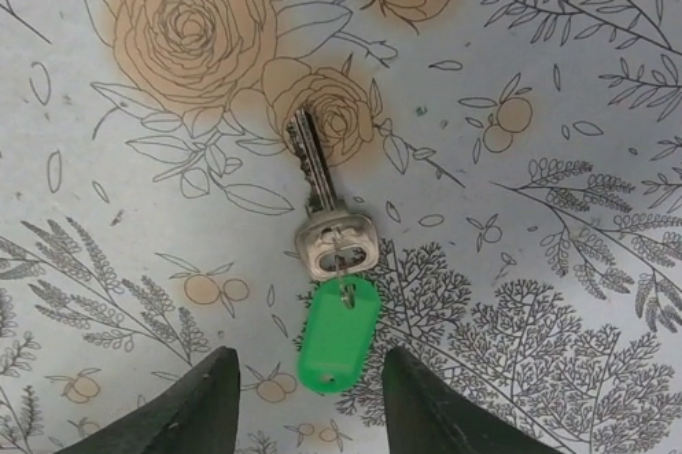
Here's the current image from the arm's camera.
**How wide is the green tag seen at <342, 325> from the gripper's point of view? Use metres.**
0.022 m

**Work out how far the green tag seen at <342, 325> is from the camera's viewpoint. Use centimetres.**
19.2 cm

